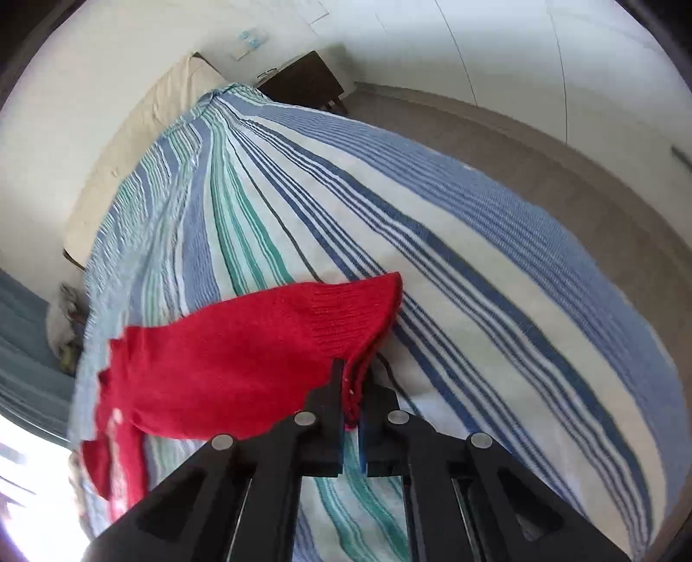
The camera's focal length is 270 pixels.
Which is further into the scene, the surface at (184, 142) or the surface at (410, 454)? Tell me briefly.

The surface at (184, 142), by depth.

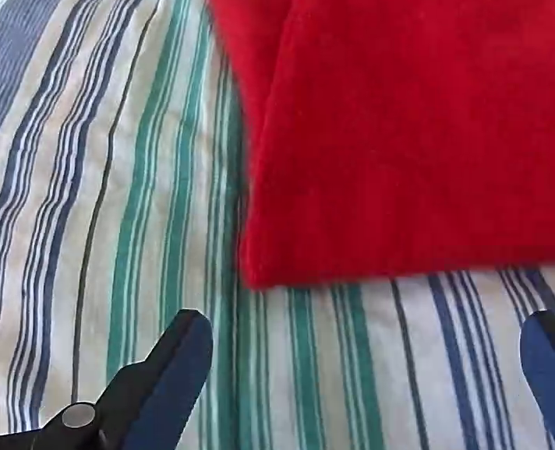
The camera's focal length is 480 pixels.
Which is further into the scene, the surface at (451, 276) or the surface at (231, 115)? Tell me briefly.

The surface at (231, 115), by depth.

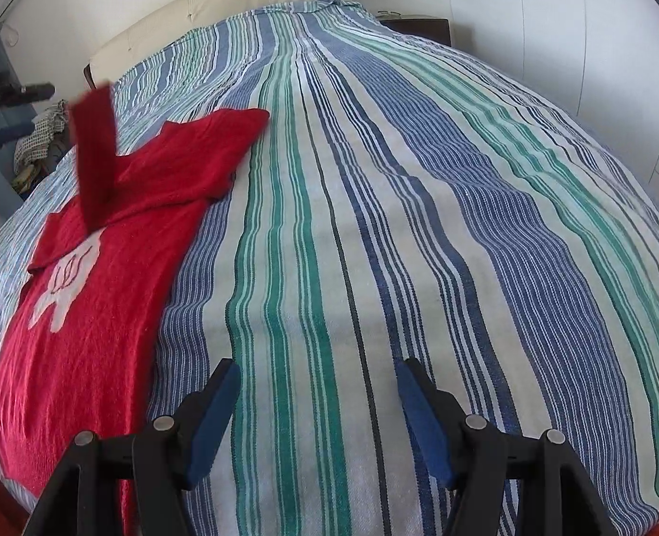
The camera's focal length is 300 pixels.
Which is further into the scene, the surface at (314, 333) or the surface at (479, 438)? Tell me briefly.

The surface at (314, 333), by depth.

